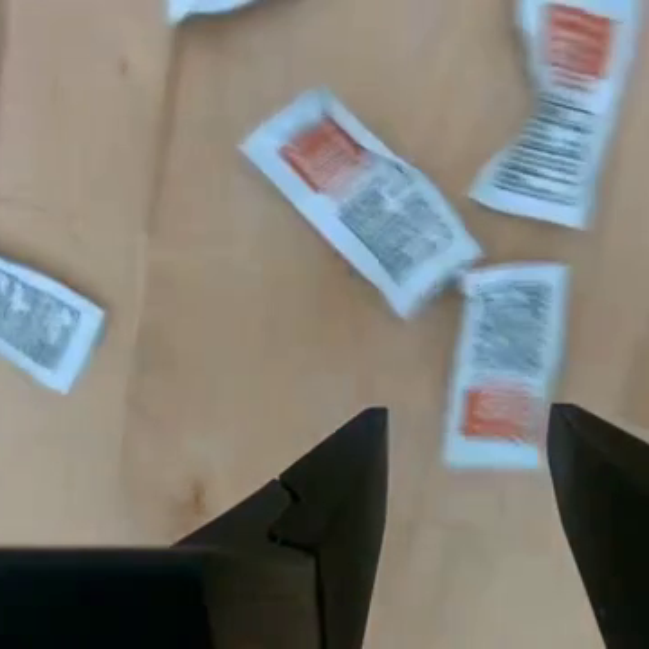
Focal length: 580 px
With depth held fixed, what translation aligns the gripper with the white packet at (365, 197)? left: 0.9 inches, then up: 1.3 inches
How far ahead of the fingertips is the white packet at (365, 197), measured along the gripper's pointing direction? 2.4 inches
